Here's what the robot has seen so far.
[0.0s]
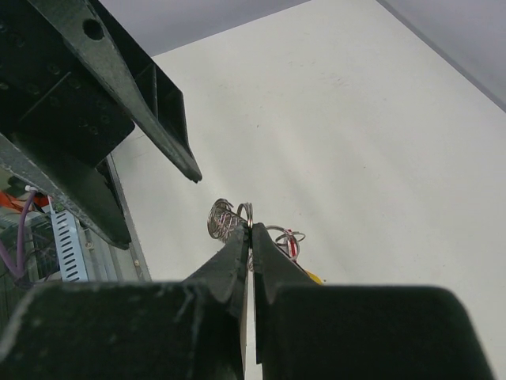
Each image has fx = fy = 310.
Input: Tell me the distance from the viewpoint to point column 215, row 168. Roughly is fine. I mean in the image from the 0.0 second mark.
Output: 55 cm
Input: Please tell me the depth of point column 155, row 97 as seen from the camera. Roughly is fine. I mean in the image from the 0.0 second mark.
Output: 17 cm
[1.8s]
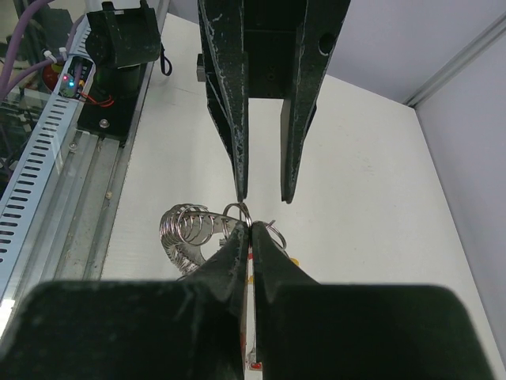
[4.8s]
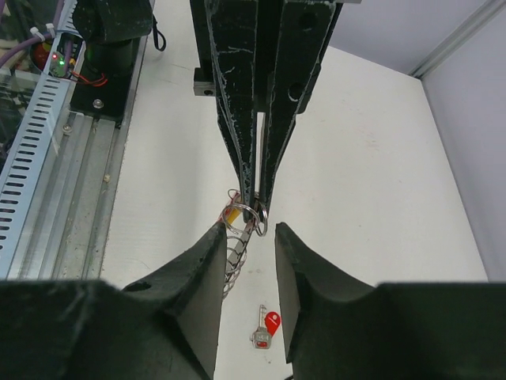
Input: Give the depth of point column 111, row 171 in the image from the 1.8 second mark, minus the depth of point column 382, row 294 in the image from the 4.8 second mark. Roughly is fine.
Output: 40 cm
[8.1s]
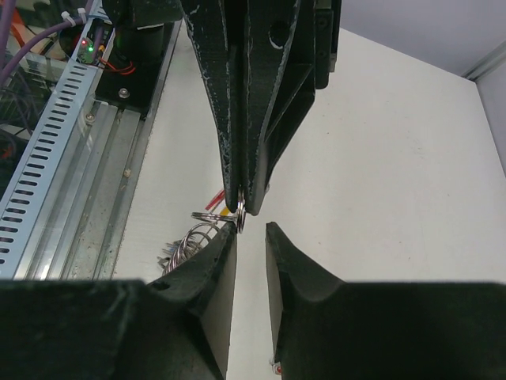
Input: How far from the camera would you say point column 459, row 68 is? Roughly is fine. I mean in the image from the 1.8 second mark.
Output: 79 cm
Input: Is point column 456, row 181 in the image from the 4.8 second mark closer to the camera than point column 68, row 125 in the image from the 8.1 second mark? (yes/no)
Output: no
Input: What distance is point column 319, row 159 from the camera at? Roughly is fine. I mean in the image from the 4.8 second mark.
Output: 57 cm
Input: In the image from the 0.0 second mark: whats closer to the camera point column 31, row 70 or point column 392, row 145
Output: point column 31, row 70
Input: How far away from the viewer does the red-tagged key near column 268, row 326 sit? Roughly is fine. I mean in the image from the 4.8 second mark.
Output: 40 cm
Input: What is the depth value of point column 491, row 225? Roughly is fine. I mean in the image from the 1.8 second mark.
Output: 65 cm
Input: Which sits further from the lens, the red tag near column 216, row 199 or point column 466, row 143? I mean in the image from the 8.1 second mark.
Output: point column 466, row 143
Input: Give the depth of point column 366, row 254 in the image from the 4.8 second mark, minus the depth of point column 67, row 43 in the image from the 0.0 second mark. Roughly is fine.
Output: 38 cm
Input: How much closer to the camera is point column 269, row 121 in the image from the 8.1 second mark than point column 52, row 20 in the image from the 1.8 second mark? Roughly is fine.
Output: 44 cm
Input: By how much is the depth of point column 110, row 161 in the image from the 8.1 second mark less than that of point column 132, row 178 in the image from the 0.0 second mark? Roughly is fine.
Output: 17 cm
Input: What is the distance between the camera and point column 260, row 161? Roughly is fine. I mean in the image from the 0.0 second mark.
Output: 55 cm
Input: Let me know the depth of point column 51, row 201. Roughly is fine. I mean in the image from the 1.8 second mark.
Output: 38 cm
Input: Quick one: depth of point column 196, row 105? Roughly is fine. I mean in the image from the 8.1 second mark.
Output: 45 cm
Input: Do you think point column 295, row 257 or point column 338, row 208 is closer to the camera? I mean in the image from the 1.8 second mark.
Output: point column 295, row 257
